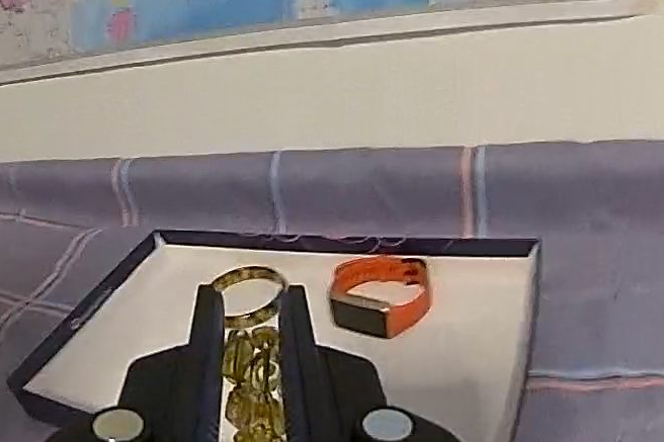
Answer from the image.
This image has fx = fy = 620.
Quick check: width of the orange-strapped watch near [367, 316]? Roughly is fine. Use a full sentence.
The physical width of the orange-strapped watch near [367, 316] comes out to 6 centimetres.

